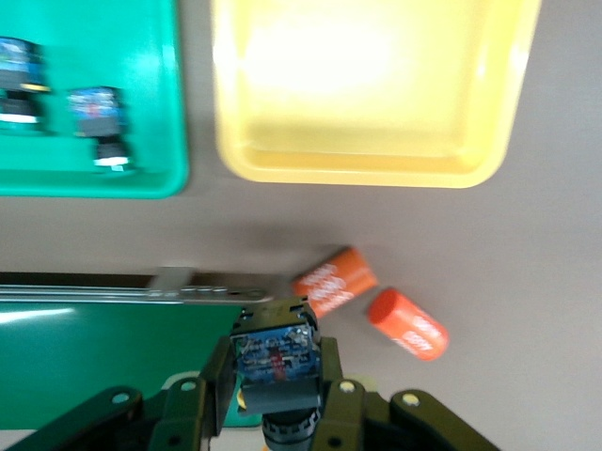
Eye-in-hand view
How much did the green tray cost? Can't tell from the photo.
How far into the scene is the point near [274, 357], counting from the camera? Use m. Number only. 0.146
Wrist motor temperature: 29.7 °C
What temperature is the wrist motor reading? The wrist motor is reading 29.7 °C.
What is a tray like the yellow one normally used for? Holding or carrying items.
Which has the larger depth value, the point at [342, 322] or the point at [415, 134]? point at [342, 322]
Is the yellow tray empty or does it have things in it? It looks empty.
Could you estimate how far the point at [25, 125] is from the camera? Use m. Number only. 0.313
